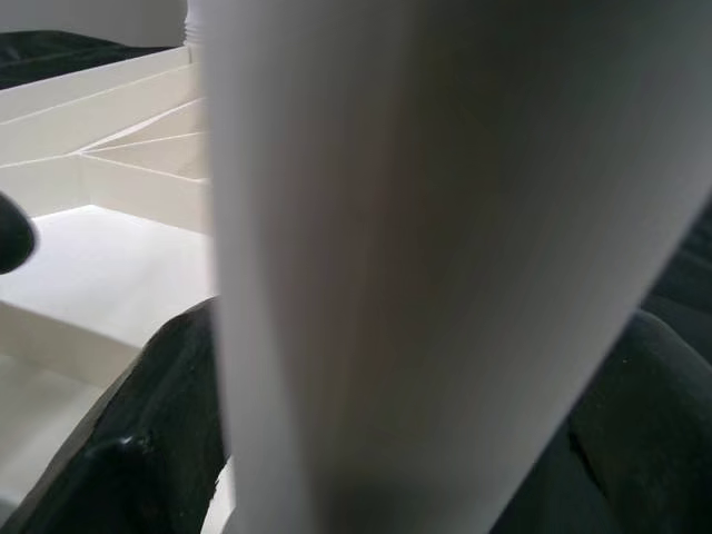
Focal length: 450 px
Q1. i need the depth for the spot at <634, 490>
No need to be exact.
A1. 0.07 metres

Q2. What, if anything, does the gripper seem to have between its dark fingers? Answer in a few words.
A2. A smooth, blurry grey-white object

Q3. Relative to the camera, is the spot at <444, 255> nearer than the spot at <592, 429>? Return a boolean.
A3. true

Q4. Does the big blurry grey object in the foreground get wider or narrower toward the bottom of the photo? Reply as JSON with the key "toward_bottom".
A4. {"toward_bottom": "narrower"}

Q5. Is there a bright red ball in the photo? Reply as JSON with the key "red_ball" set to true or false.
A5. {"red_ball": false}

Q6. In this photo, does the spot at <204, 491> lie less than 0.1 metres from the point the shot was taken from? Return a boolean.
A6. true

